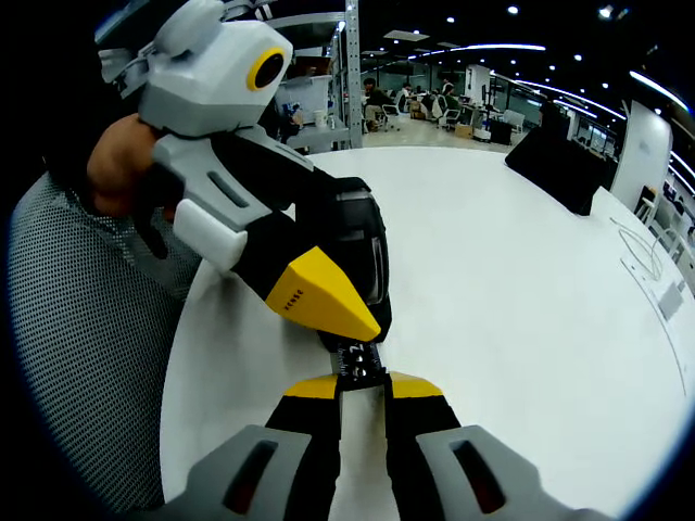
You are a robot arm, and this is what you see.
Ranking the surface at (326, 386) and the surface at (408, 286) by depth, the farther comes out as the surface at (408, 286).
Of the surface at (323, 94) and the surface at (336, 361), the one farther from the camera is the surface at (323, 94).
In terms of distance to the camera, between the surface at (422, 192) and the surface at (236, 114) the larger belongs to the surface at (422, 192).
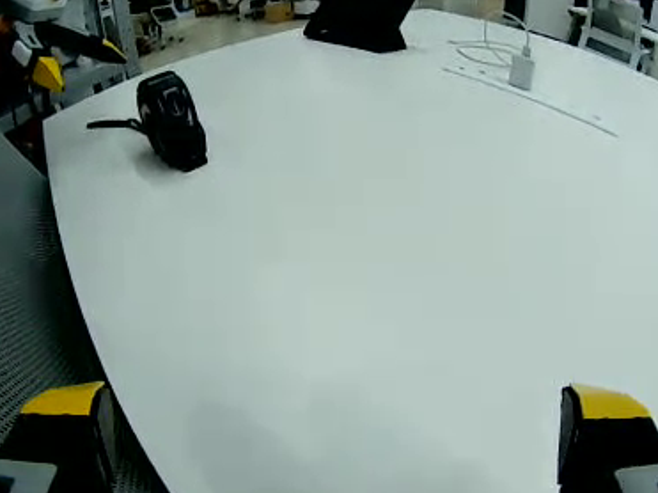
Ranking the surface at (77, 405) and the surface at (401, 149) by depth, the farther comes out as the surface at (401, 149).
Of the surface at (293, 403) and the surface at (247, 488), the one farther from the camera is the surface at (293, 403).
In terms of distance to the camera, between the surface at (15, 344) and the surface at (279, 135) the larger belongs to the surface at (279, 135).
